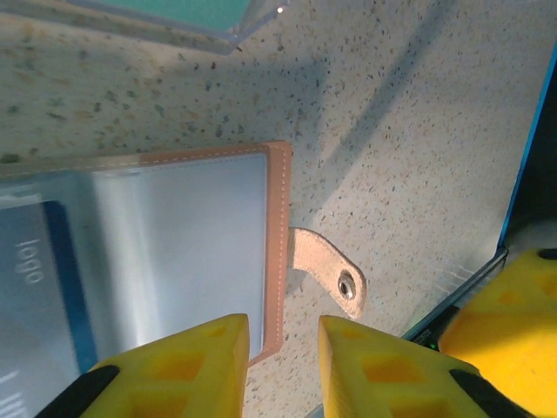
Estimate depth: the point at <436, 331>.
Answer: approximately 14.4 in
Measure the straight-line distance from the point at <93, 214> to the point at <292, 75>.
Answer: approximately 3.7 in
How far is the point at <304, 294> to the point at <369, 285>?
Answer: approximately 2.9 in
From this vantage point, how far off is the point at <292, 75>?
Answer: approximately 5.6 in
